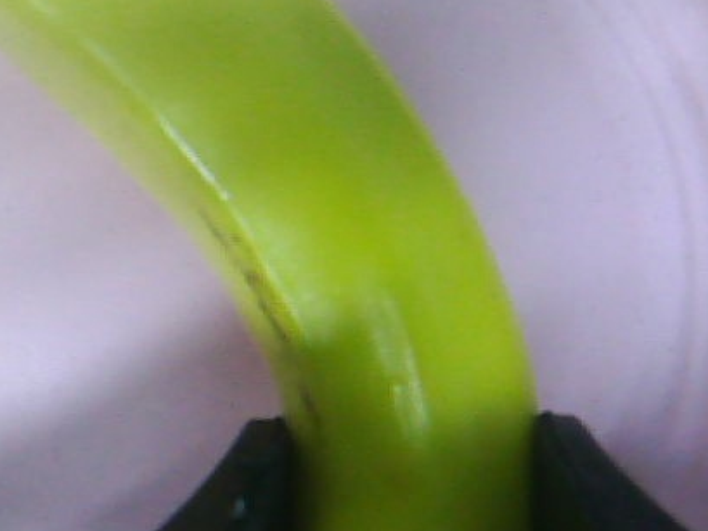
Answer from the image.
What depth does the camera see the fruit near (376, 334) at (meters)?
The camera is 0.098 m from the fruit near (376, 334).

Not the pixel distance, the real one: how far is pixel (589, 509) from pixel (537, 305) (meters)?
I get 0.070 m.

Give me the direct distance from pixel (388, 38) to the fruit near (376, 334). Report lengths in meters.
Looks like 0.078 m.

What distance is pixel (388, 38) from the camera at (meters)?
Its depth is about 0.158 m.

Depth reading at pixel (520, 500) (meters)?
That's 0.108 m.

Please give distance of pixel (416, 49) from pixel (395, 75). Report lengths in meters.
~0.006 m

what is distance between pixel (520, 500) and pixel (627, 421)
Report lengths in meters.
Best guess: 0.053 m.

